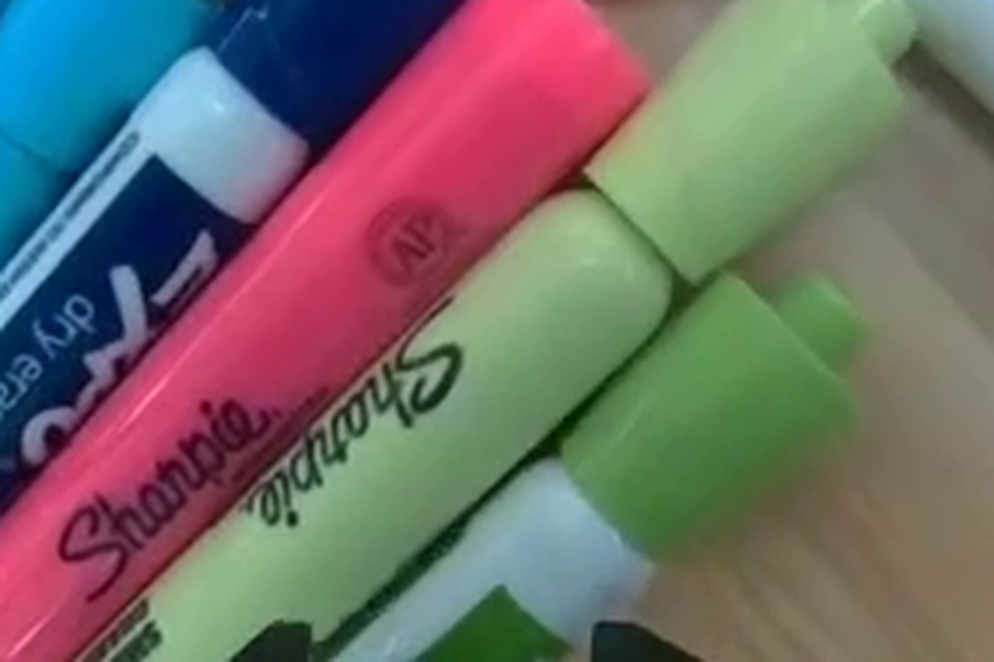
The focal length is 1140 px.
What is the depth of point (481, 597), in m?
0.108
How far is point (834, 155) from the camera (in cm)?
9.6
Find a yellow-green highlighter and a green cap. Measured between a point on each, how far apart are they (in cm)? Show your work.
Yellow-green highlighter: at (376, 495), depth ≈ 11.0 cm
Green cap: at (719, 415), depth ≈ 10.2 cm
Offset in the image plane ≈ 3.1 cm
Depth offset = 11.0 - 10.2 = 0.8 cm
Distance = √(offset in the image plane² + depth offset²) = √(3.1² + 0.8²) = 3.2 cm
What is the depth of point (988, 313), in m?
0.108
